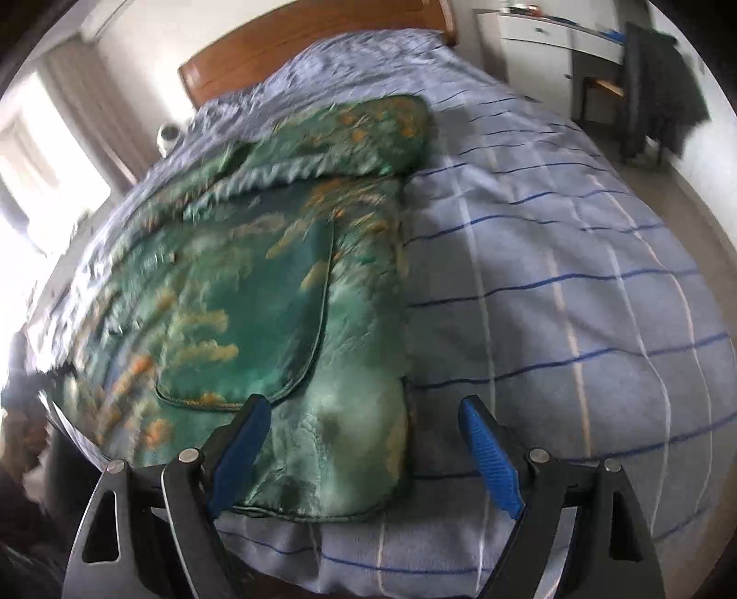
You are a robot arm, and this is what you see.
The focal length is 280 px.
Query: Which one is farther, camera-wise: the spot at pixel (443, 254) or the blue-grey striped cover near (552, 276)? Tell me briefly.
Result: That's the spot at pixel (443, 254).
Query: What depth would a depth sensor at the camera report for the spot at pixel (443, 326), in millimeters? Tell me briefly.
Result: Roughly 145 mm from the viewpoint.
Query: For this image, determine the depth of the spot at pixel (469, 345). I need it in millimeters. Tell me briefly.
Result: Roughly 134 mm from the viewpoint.
